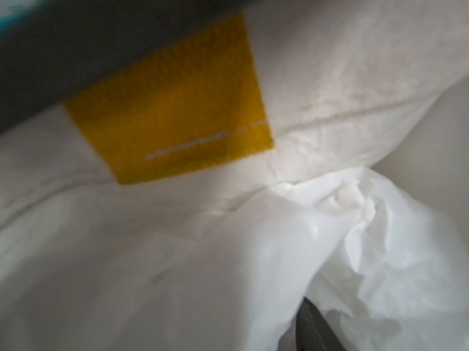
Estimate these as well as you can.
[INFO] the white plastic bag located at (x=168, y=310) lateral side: left
